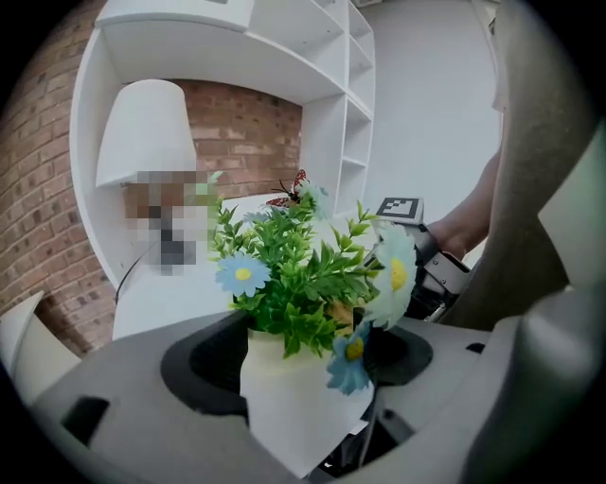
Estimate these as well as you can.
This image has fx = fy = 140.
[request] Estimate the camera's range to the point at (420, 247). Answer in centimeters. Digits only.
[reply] 12.2
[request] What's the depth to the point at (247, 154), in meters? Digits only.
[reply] 0.532
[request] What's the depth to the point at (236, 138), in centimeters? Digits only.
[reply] 46.9
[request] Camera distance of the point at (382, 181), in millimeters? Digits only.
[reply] 680
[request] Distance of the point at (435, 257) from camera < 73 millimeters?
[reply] No
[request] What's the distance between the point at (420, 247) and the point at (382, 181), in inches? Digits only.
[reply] 27.9
